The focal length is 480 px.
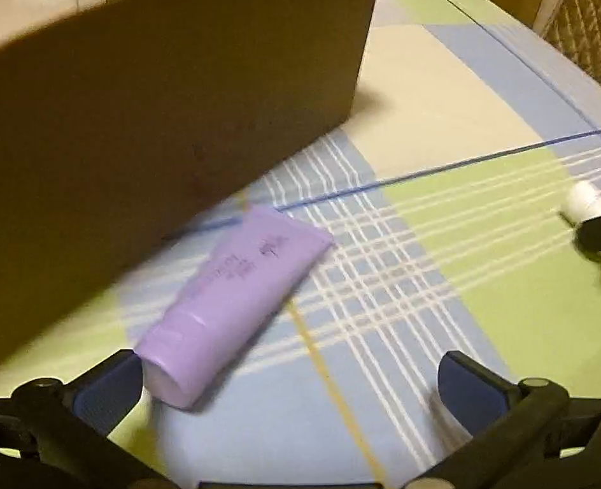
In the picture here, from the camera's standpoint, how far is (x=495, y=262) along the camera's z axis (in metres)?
0.230

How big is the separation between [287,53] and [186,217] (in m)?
0.087

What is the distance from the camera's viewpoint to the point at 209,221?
227 mm

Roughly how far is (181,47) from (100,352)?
0.397 feet

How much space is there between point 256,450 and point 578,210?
214mm

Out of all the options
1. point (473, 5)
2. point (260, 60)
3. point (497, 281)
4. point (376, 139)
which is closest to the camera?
point (260, 60)

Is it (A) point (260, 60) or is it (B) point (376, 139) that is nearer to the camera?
(A) point (260, 60)

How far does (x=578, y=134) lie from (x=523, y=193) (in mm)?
111

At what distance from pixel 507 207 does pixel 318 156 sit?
0.114m

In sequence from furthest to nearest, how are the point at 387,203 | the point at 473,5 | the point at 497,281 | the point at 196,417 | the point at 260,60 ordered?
the point at 473,5, the point at 387,203, the point at 497,281, the point at 260,60, the point at 196,417

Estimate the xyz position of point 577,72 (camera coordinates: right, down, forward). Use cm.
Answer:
(27.8, -17.0, 39.4)

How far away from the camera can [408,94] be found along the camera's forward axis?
1.035 feet

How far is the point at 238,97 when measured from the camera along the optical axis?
0.623 feet

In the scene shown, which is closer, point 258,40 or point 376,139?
point 258,40

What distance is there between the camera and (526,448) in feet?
0.235

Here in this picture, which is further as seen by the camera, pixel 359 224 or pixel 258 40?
pixel 359 224

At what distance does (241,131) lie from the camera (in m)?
0.208

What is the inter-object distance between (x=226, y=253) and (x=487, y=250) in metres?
0.135

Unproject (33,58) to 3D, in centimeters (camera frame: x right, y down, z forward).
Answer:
(-7.3, -5.1, 10.8)

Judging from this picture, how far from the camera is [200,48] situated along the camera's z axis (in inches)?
6.15

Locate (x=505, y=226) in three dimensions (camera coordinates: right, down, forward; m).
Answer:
(0.114, -0.010, 0.247)

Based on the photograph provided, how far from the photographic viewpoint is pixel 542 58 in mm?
397

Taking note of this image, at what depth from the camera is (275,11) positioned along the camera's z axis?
17.3 centimetres
